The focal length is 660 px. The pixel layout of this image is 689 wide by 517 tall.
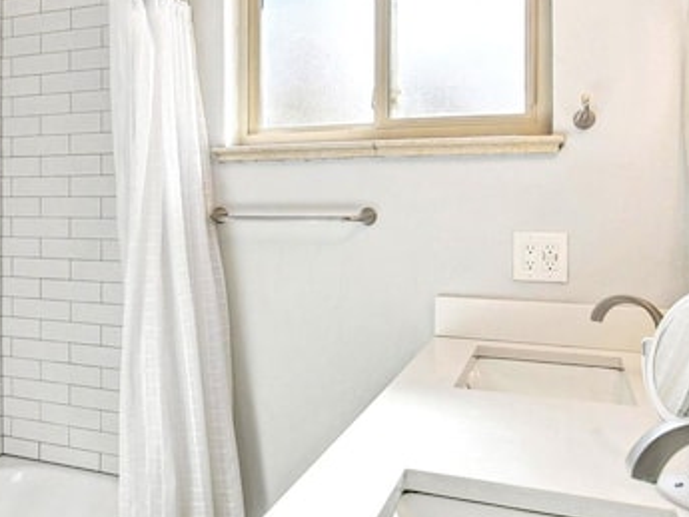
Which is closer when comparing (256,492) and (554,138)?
(554,138)

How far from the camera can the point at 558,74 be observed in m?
1.76

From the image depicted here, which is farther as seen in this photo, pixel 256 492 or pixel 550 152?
pixel 256 492

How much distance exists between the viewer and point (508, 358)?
168cm

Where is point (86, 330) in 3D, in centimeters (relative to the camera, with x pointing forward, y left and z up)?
(228, 92, -26)

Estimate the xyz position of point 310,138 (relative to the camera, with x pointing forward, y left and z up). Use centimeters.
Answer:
(203, 11, 37)

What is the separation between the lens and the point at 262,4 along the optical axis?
6.97 ft

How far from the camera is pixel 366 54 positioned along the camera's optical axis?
2.01 m

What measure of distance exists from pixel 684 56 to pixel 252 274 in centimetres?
129

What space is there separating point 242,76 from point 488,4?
0.77m

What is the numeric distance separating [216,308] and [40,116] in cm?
103

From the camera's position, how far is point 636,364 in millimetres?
1572

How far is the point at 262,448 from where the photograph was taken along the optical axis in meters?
2.07

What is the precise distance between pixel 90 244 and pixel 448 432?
1.64 metres

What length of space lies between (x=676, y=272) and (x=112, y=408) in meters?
1.80

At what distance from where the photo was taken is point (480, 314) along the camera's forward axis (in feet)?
5.91

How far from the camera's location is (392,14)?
197 cm

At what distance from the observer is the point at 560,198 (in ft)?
5.81

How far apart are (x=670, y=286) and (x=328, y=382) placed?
953mm

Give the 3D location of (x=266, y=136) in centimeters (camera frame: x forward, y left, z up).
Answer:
(209, 25, 39)
